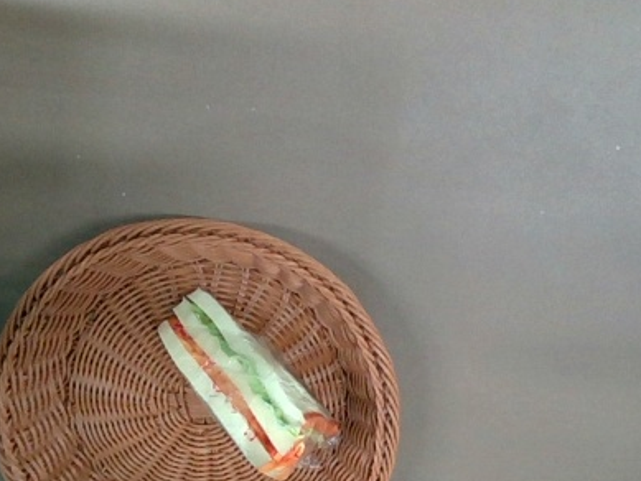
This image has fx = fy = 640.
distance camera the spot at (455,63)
It's about 0.472 m away.
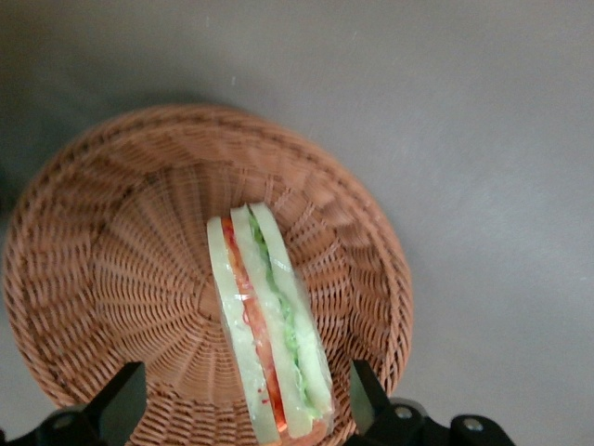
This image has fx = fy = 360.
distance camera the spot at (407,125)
It's about 0.266 m away.
